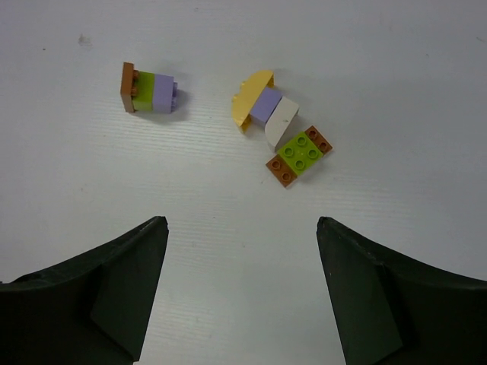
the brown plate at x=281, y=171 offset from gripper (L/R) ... 0.041m to the right
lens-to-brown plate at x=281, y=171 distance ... 0.305m
